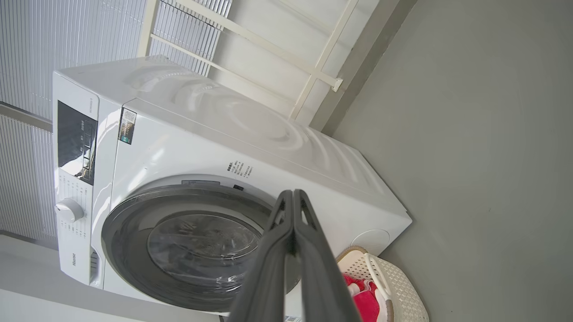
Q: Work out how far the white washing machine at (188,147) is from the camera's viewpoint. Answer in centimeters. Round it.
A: 42
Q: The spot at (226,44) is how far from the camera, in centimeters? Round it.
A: 126
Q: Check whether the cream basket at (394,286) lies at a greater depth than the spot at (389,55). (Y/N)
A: N
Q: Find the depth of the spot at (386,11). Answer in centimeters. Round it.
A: 102
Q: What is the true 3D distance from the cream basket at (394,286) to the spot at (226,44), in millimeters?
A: 1399
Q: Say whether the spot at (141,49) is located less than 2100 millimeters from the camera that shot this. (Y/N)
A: Y
